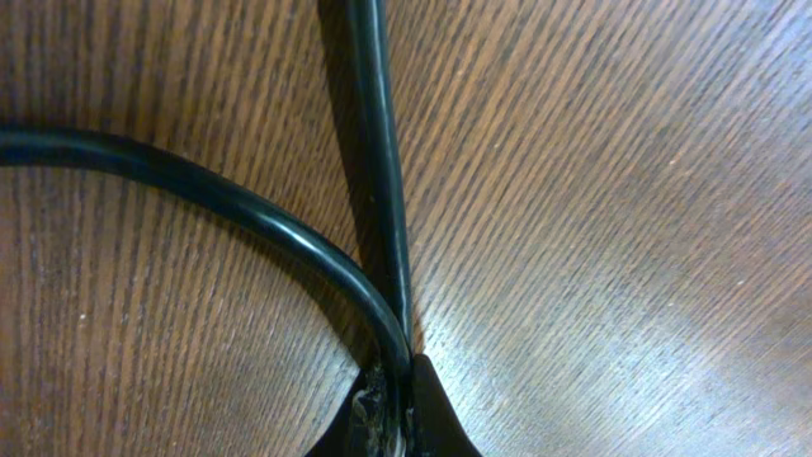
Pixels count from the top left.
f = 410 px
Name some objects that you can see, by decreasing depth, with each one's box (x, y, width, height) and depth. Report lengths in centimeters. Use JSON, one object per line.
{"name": "black cable", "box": [0, 126, 411, 257], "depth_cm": 5.7}
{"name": "black cable", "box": [348, 0, 66, 347], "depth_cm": 5.7}

